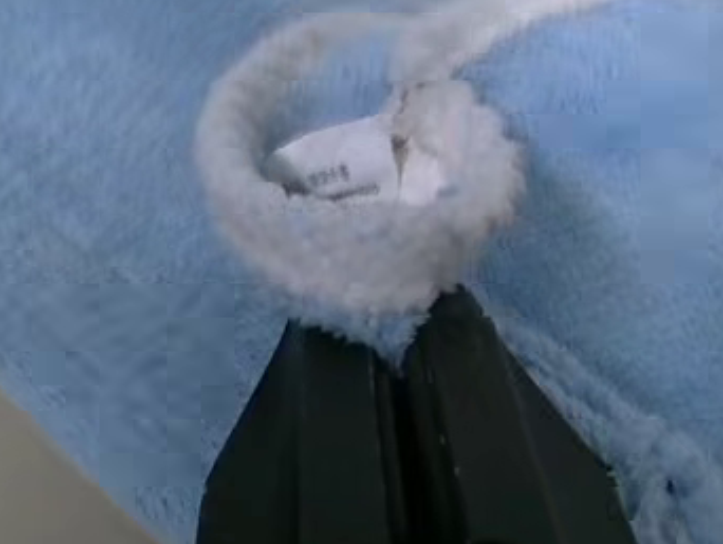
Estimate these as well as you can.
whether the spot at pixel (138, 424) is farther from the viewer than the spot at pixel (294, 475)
yes
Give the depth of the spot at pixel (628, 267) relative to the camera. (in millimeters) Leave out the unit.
103
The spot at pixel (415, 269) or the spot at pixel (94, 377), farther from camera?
spot at pixel (94, 377)
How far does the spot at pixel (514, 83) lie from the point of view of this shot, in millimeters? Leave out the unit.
107
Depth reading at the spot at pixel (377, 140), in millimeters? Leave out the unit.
88
